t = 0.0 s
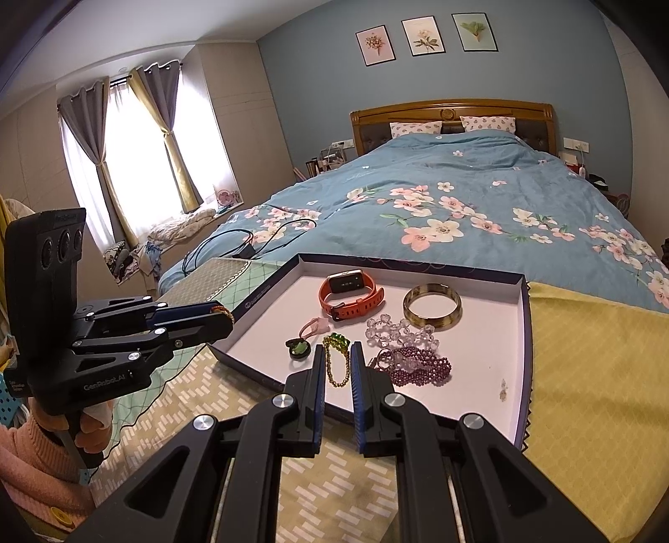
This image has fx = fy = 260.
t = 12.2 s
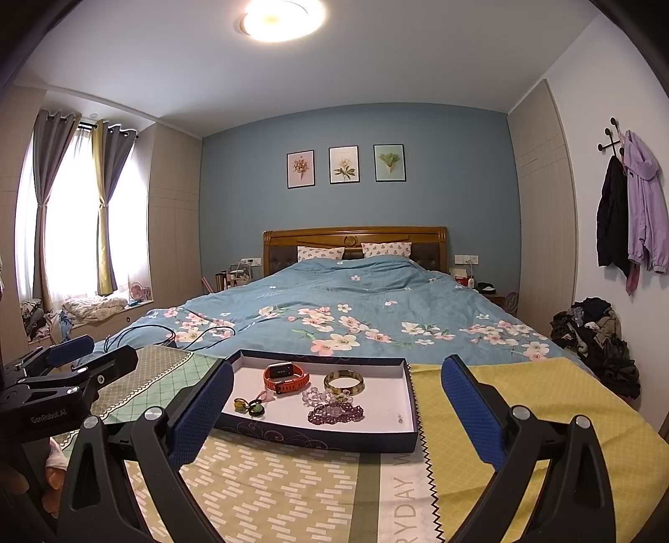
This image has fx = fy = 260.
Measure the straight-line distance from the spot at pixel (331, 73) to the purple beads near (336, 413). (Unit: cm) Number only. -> 239
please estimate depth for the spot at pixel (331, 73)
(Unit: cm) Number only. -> 162
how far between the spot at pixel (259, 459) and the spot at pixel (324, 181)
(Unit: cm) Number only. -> 251
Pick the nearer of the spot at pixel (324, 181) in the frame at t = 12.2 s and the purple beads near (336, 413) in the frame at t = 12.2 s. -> purple beads near (336, 413) in the frame at t = 12.2 s
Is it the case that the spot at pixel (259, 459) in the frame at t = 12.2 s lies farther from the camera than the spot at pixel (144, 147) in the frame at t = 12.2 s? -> no
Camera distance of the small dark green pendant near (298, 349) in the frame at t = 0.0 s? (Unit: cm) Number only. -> 24
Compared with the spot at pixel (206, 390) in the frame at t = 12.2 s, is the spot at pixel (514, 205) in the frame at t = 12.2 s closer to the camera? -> no
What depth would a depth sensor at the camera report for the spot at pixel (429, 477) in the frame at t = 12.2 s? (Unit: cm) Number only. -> 19
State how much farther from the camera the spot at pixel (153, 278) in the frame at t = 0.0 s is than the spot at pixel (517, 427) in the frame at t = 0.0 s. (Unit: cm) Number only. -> 160
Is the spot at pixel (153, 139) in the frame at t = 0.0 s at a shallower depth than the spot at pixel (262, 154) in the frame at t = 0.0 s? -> yes
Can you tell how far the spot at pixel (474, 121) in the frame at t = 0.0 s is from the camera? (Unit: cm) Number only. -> 138
